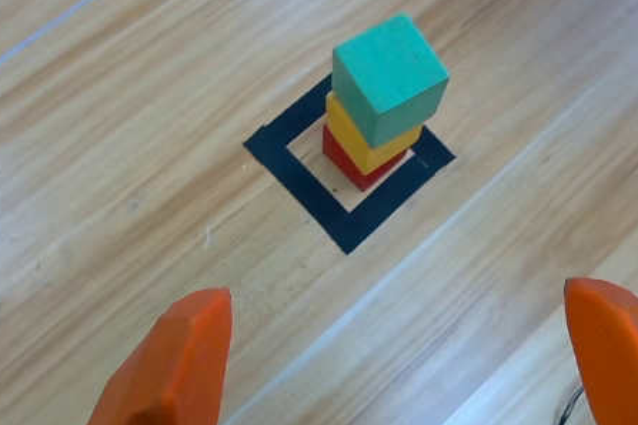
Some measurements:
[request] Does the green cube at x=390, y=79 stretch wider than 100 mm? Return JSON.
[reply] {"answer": false}
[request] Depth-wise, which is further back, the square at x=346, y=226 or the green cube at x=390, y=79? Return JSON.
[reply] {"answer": "square"}
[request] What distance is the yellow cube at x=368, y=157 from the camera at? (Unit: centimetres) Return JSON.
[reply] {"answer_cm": 31.2}
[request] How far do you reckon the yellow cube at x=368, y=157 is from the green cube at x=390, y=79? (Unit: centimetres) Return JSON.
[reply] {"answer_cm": 5.7}
